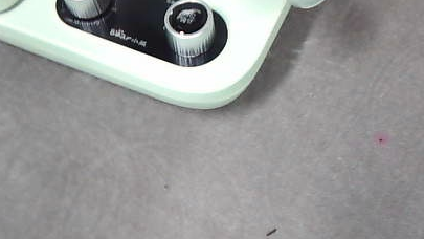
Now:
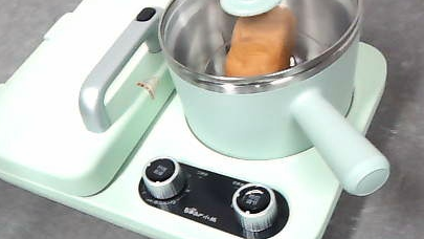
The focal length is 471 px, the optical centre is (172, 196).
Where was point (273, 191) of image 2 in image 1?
[211, 9]
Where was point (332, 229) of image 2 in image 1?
[271, 62]
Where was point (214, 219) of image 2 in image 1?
[143, 43]
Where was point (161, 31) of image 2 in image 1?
out of view
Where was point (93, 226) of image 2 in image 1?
[7, 57]
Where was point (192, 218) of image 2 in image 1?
[118, 42]
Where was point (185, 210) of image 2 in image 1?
[111, 32]
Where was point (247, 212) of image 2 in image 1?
[181, 33]
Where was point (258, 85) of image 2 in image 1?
out of view
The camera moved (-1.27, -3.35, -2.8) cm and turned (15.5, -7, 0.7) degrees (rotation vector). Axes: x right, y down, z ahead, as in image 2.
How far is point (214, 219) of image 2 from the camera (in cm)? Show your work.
Same point in image 1: (143, 43)
Lens distortion: small
Corrected for the turn = (143, 43) rotated by (-15.5, 7, -0.7) degrees = (200, 176)
Shift in y = 176 - 219 = -43 px
Pixels from centre = 176 - 196 = -20 px
Depth = (focal length · move down - pixels from centre · move ahead) / shift = (471 · (-3.35) - (-20) · (-2.8)) / (-43) = (-1577.85 - 56) / (-43) = -1633.85 / (-43) = 38.0 cm
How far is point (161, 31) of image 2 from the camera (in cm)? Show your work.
Same point in image 1: out of view, so can't triangulate
Depth by eye ≈ 38.7 cm
